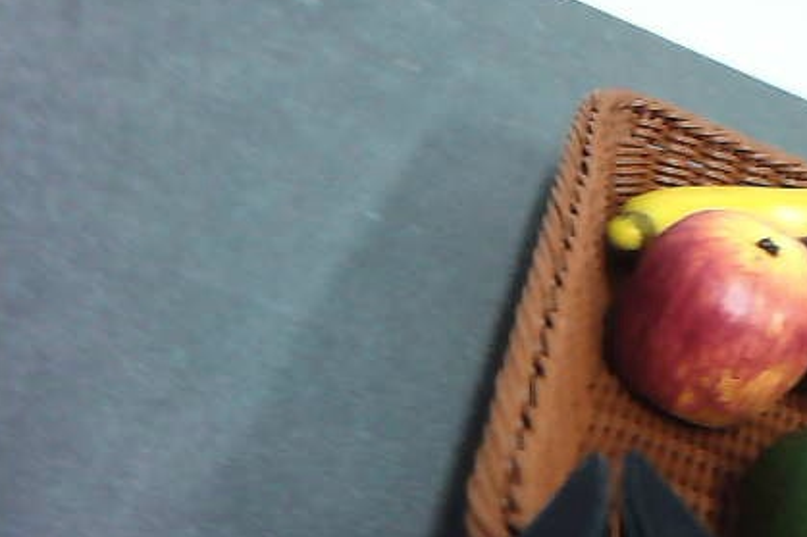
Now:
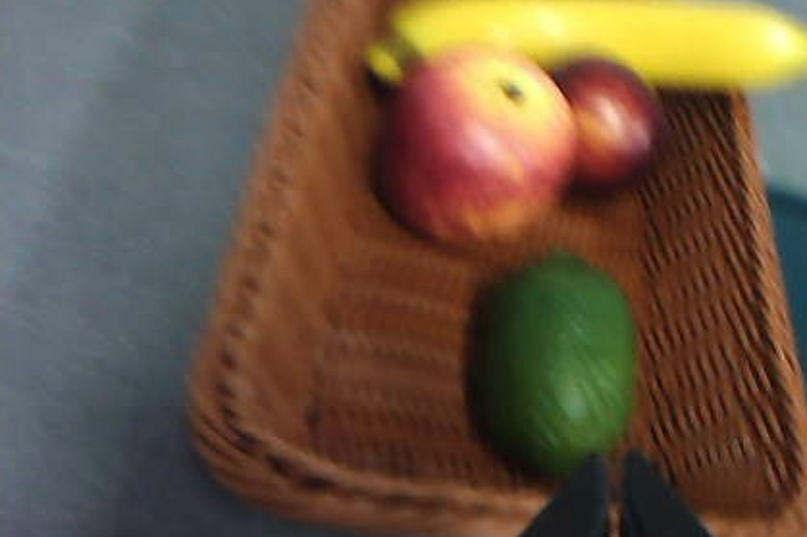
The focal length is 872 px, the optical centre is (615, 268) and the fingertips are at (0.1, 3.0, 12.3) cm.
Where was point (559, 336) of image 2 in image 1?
out of view
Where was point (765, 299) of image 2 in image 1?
out of view
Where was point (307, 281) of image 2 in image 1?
[569, 427]
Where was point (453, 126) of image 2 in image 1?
[713, 276]
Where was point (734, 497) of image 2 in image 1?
out of view
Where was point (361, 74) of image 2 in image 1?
[603, 247]
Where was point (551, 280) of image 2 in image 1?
out of view
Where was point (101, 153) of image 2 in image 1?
[346, 307]
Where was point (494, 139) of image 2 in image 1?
[754, 292]
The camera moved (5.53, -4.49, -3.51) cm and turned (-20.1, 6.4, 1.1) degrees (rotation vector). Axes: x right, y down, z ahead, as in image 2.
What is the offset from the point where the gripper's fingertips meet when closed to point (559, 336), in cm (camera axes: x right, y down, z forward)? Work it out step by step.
Same point in image 1: out of view, so can't triangulate
Depth by eye ≈ 28.0 cm
Right of the camera = (x - centre x) * depth / focal length = (559 - 615) * 28.0 / 872 = -1.8 cm
Down from the camera = (y - centre y) * depth / focal length = (336 - 268) * 28.0 / 872 = 2.2 cm
From the fingertips = (right, down, depth) - fingertips = (-1.8, 2.2, 28.0) - (0.1, 3.0, 12.3) = (-1.9, -0.8, 15.7) cm
Would closing now pinch that exact spot? no
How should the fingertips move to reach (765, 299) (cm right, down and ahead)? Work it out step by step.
Same point in image 1: out of view, so can't triangulate
Depth by eye ≈ 33.8 cm
Right of the camera = (x - centre x) * depth / focal length = (765 - 615) * 33.8 / 872 = 5.8 cm
Down from the camera = (y - centre y) * depth / focal length = (299 - 268) * 33.8 / 872 = 1.2 cm
From the fingertips = (right, down, depth) - fingertips = (5.8, 1.2, 33.8) - (0.1, 3.0, 12.3) = (5.7, -1.8, 21.5) cm
Would closing now pinch that exact spot? no
